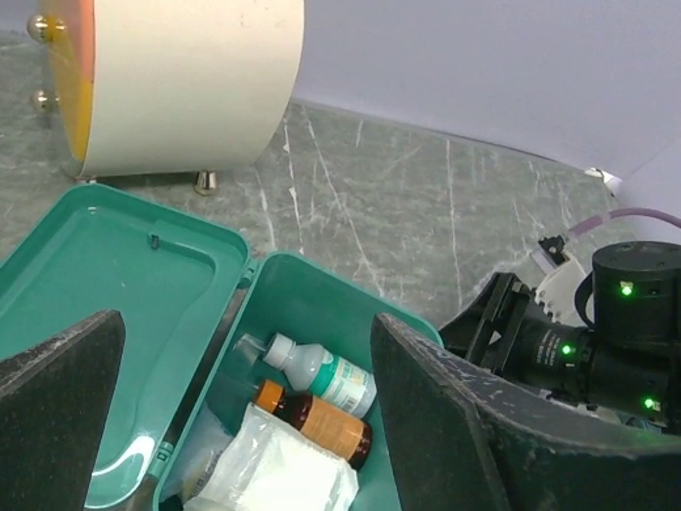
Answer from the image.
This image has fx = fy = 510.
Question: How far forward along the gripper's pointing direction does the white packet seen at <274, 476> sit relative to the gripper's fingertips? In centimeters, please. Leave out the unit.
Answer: 4.0

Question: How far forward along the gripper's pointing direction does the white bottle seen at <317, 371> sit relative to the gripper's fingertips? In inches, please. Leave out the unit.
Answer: 5.1

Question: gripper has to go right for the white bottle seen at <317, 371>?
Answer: Yep

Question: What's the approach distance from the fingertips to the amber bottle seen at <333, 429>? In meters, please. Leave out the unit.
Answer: 0.082

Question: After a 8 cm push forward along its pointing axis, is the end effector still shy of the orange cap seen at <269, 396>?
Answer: Yep

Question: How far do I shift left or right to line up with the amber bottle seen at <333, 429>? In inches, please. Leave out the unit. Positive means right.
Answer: +2.0

